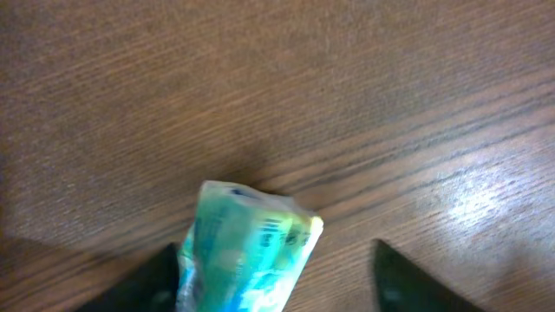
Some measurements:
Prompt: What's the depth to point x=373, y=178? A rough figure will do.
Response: 14 centimeters

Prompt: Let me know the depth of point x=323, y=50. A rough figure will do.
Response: 13 centimeters

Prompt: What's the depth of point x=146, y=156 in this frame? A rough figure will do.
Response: 13 centimeters

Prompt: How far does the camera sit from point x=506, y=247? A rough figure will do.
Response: 15 centimeters

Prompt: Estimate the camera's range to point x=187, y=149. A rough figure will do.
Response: 13 centimeters

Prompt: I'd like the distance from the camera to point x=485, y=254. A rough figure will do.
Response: 15 centimeters

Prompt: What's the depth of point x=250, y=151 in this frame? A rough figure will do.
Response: 14 centimeters

